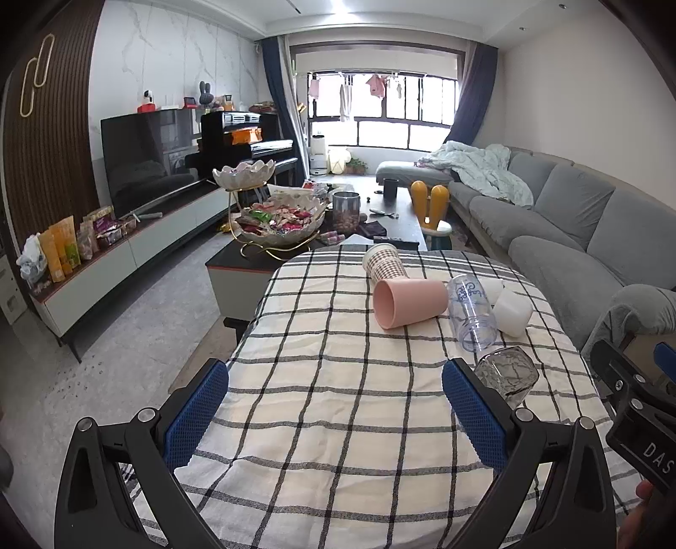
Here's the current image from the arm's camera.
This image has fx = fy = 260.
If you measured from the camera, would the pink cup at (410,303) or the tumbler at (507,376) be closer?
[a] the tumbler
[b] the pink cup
[a]
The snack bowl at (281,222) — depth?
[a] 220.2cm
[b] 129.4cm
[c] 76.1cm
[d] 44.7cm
[c]
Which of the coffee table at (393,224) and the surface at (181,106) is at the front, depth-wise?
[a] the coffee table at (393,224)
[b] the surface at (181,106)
[a]
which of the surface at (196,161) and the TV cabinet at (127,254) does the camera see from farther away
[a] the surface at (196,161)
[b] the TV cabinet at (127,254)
[a]
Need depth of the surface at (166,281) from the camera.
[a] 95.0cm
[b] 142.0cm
[b]
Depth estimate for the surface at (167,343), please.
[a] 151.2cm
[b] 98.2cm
[b]
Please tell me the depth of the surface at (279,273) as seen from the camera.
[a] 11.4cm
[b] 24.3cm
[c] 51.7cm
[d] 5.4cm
[c]
